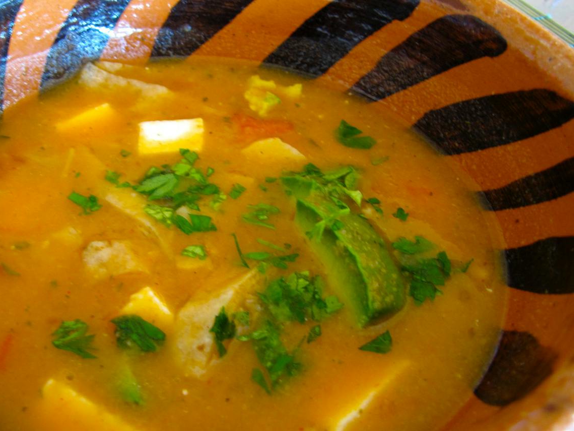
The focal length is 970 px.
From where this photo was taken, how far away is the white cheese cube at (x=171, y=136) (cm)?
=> Around 29.0 cm.
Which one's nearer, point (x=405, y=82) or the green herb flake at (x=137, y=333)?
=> It looks like the green herb flake at (x=137, y=333) is nearer.
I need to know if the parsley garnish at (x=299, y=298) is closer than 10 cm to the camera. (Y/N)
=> N
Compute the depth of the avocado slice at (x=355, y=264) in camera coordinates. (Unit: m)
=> Roughly 0.251 m from the viewpoint.
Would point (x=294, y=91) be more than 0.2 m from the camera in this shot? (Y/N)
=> Y
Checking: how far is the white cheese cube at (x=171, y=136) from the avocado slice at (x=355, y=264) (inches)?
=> It comes to 2.9 in.
